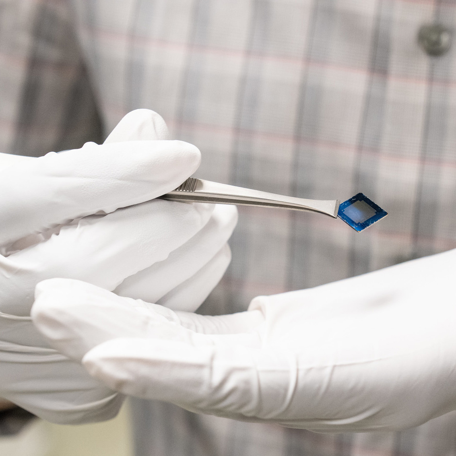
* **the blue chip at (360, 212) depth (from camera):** 24.7 centimetres
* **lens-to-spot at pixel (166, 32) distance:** 34.2 centimetres
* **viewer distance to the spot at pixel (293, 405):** 22.7 centimetres
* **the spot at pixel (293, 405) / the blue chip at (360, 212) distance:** 6.8 centimetres
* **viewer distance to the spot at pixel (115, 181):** 23.1 centimetres
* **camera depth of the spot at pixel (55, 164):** 22.9 centimetres
